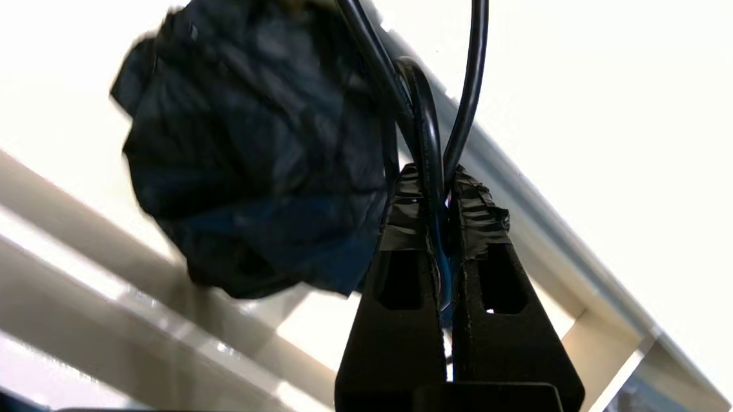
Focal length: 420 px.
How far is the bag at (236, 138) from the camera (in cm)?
21.2
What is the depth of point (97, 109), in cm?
24.4
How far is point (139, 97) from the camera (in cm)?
21.5
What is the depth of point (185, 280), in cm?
26.4
